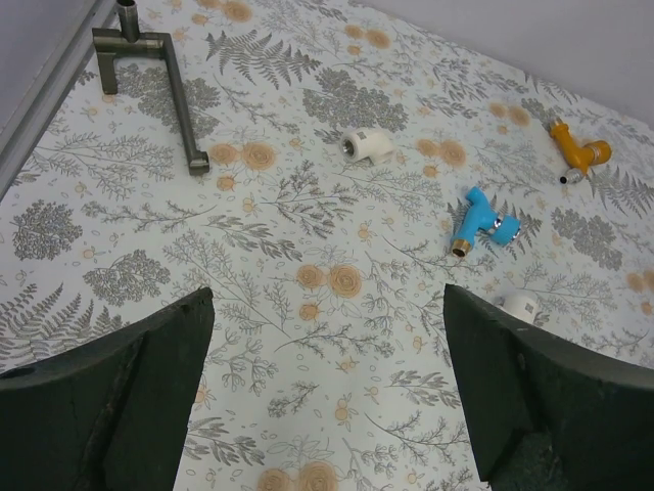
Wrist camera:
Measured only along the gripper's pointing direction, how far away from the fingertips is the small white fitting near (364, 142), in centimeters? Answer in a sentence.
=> Moving straight along its axis, the tool tip reaches the level of the small white fitting near (364, 142) after 33.1 centimetres.
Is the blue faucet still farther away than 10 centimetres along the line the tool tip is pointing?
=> Yes
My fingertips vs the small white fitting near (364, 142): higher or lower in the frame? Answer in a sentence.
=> The fingertips are lower in the frame.
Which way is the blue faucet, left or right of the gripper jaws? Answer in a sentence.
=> In this image, the blue faucet sits on the gripper's right.
